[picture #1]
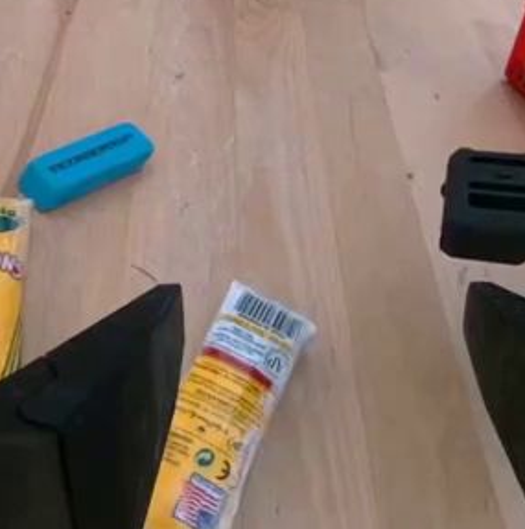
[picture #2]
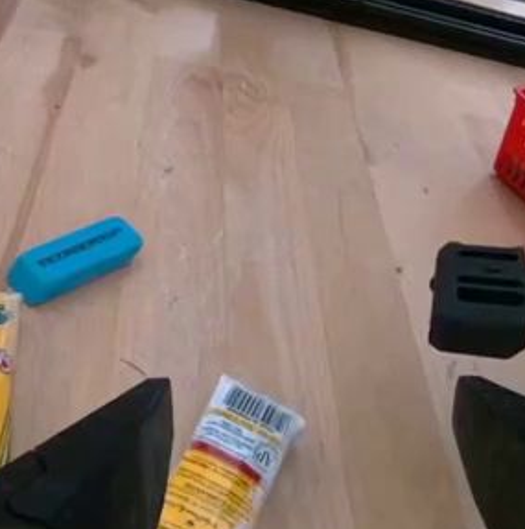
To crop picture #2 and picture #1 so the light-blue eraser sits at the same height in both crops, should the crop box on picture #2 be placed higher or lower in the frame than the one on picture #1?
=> lower
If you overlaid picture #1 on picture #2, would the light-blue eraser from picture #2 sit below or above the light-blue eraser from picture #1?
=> below
